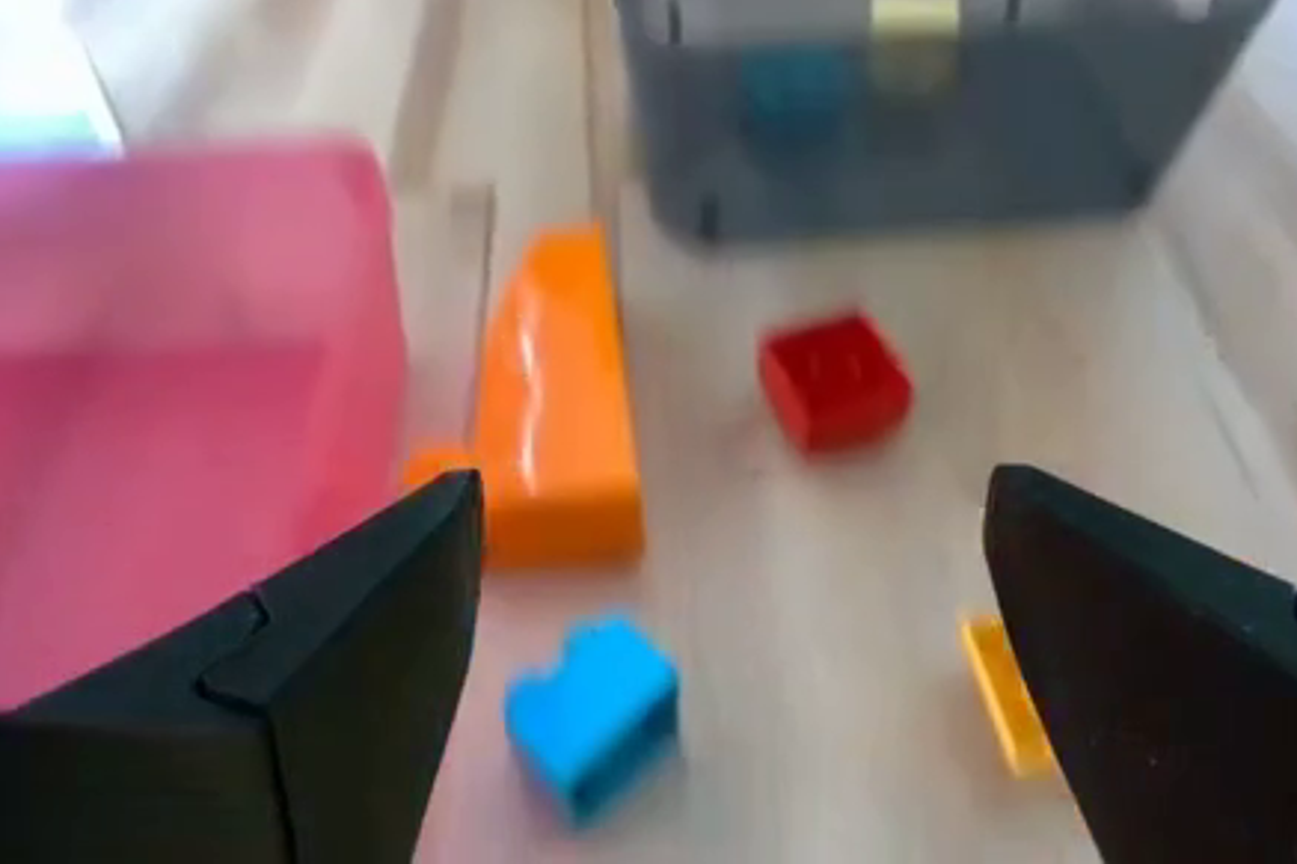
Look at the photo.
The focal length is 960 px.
Query: Looking at the small blue brick @ 592,714, how wide is it in mm? No need to be exact. Answer in JSON.
Result: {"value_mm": 33}
Query: Report the depth value at the orange wedge-shaped brick @ 550,452. Report lengths in mm. No need to be exact. Answer in JSON.
Result: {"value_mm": 232}
Query: distance between the orange wedge-shaped brick @ 550,452 and the small blue brick @ 592,714 in mm? No need to be exact. Answer in JSON.
Result: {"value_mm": 65}
